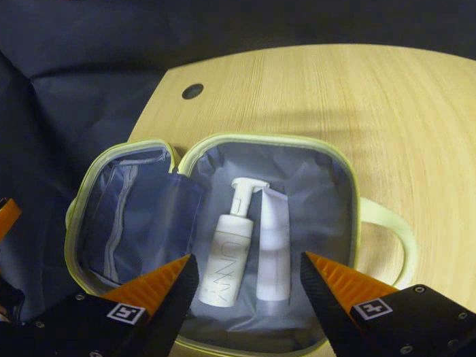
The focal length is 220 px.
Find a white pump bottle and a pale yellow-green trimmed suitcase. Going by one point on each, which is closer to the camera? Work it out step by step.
White pump bottle: at (230, 248), depth ≈ 21.2 cm
Pale yellow-green trimmed suitcase: at (351, 234), depth ≈ 17.6 cm
Depths: 17.6 < 21.2
Closer: pale yellow-green trimmed suitcase
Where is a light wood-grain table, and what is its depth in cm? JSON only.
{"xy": [417, 132], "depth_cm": 26.0}
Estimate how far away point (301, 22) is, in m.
0.34
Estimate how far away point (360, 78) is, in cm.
34.6
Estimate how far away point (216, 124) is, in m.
0.40
